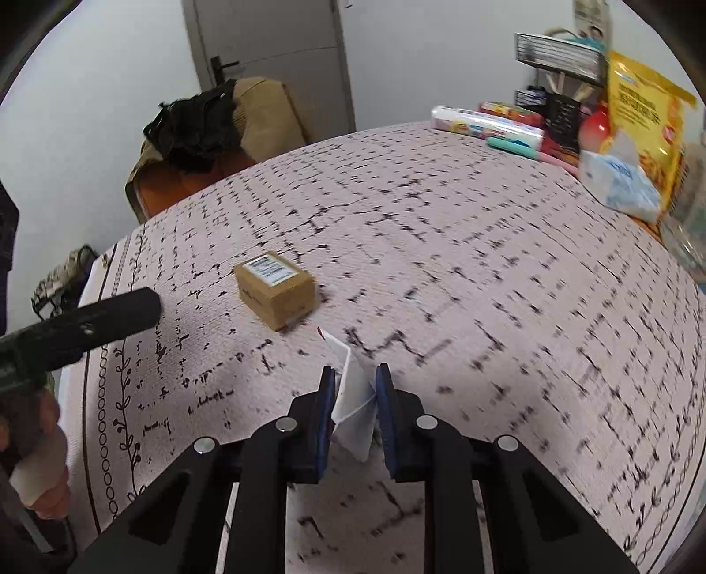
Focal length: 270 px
### What margin of depth does the surface at [528, 201] have over the surface at [482, 391]? Use meters. Format: JSON
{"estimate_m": 0.109}

### What margin of depth does the long white packet seen at [486, 124] have over the surface at [318, 443]? Use meters. Format: JSON
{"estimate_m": 0.268}

### What margin of depth does the surface at [420, 249] have over the surface at [320, 441]? Use meters. Format: JSON
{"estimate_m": 0.125}

### What margin of depth does the surface at [357, 225] have over the surface at [416, 477]? Use meters. Format: JSON
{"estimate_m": 0.162}

### Can you estimate how far the long white packet seen at [486, 124] is from the surface at [420, 249]? Use meters. Format: JSON
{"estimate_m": 0.339}

